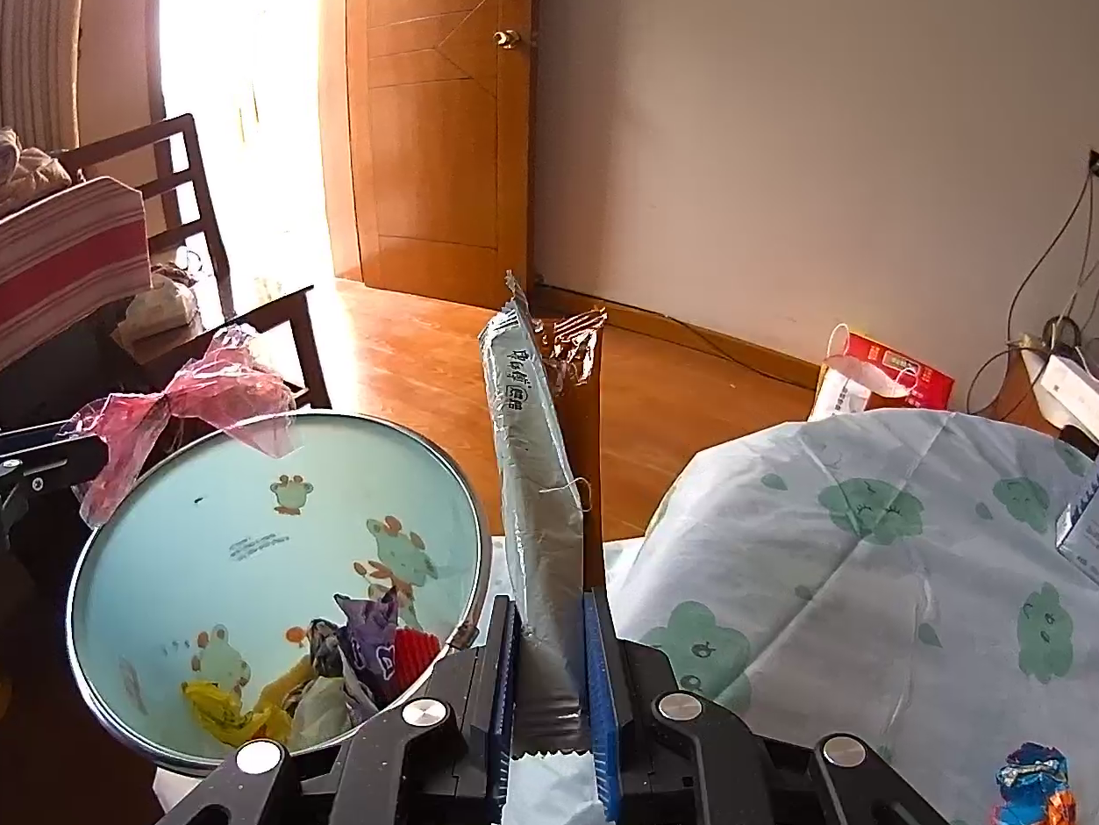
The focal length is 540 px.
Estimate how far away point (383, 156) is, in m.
1.725
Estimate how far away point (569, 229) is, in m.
1.713
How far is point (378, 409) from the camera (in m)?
1.413
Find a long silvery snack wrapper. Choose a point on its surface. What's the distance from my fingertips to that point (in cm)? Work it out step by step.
Where the fingertips would meet: pixel (546, 622), depth: about 12.9 cm
Long silvery snack wrapper: pixel (541, 509), depth: about 11.6 cm
Ahead = object depth - fingertip depth = 11.6 - 12.9 = -1.3 cm
Right of the fingertips: about -0.1 cm
Down from the fingertips: about -2.9 cm
Total distance = sqrt(ahead^2 + right^2 + down^2) = sqrt((-1.3)^2 + (-0.1)^2 + (-2.9)^2) = 3.2 cm
